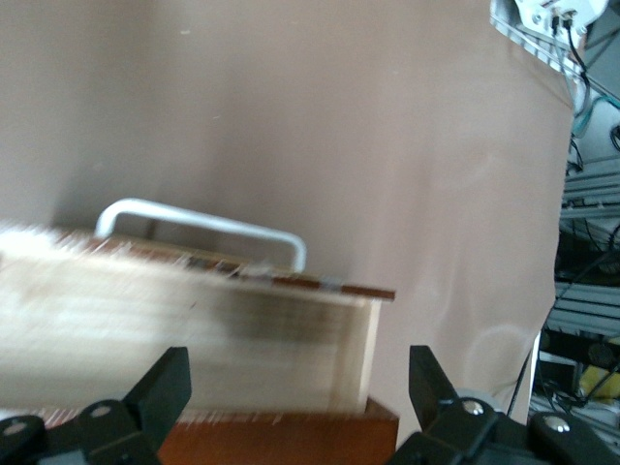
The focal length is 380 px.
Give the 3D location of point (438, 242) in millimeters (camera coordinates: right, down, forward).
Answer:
(204, 10, 611)

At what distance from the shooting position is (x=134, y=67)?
1.409 ft

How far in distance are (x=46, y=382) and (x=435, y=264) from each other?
1.706 feet

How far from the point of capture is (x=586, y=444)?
8.9 cm

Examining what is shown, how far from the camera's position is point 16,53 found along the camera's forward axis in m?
0.385

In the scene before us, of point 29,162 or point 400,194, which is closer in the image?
point 29,162

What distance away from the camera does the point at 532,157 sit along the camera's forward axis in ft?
2.342

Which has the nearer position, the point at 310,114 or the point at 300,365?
the point at 300,365

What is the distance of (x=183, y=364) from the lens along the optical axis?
13.6 cm

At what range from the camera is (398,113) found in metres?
0.584

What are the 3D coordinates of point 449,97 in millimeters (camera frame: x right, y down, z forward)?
(229, -235, 628)

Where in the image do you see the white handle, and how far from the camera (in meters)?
(208, 222), 0.457 meters

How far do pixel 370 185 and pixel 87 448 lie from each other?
501 mm

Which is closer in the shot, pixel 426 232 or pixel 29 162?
pixel 29 162

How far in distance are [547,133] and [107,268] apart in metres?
0.798

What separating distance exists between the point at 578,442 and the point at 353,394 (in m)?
0.274

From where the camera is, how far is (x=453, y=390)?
11.7 centimetres

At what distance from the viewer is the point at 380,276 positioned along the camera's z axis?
56.3cm
